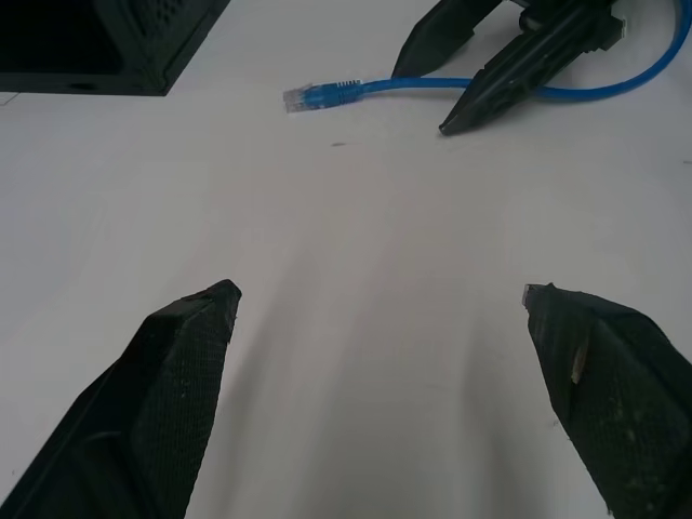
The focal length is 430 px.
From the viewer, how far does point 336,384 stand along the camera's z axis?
0.482ft

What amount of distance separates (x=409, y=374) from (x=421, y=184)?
8.9cm

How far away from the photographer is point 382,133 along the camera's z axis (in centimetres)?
21.6

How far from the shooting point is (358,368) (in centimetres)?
15.0

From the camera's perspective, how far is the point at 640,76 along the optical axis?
0.218m

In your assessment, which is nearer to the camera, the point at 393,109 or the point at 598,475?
the point at 598,475

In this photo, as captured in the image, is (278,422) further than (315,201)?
No

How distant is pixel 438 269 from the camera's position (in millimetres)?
169

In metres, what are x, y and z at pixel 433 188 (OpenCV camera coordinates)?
(0.039, -0.033, 0.193)

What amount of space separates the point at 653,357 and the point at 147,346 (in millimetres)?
80

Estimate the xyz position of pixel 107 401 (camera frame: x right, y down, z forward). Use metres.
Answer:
(-0.034, 0.020, 0.060)

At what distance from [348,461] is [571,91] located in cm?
20.1

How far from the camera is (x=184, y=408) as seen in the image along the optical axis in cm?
7.2

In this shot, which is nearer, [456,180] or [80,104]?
[456,180]

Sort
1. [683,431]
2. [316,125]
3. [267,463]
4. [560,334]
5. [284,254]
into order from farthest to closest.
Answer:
[316,125], [284,254], [267,463], [560,334], [683,431]

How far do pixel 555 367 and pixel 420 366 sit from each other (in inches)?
2.56

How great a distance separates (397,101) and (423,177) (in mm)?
58

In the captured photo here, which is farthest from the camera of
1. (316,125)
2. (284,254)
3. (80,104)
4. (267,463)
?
(80,104)

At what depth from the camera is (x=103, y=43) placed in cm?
23.3

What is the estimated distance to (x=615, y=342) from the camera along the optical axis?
0.068 m

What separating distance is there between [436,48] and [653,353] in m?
0.209

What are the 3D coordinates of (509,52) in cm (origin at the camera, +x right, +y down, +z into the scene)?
(7.3, -9.3, 18.7)

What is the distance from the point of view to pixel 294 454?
5.30 inches
